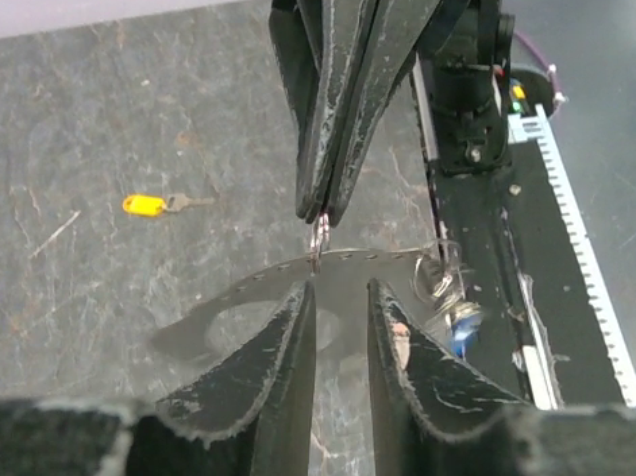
What's the camera's distance to the spot at pixel (192, 236)? Tell me briefly. 58.7 centimeters from the camera.
How far into the scene is the spot at pixel (182, 244), counting from the camera? Tell me briefly. It's roughly 58.4 centimeters from the lens.
Depth of the spot at pixel (155, 359) from the viewer? Tell me briefly. It's roughly 51.8 centimeters from the lens.
If I'm looking through this camera, how far away is the spot at pixel (457, 190)? Tell me briefly. The spot at pixel (457, 190) sits about 56.2 centimeters away.
From the spot at pixel (457, 190), how far is the spot at pixel (182, 244)? Tell me briefly. It comes to 27.4 centimeters.
Please tell me the depth of the spot at pixel (492, 128) as seen from the camera. Tell me briefly. Depth: 58.2 centimeters.
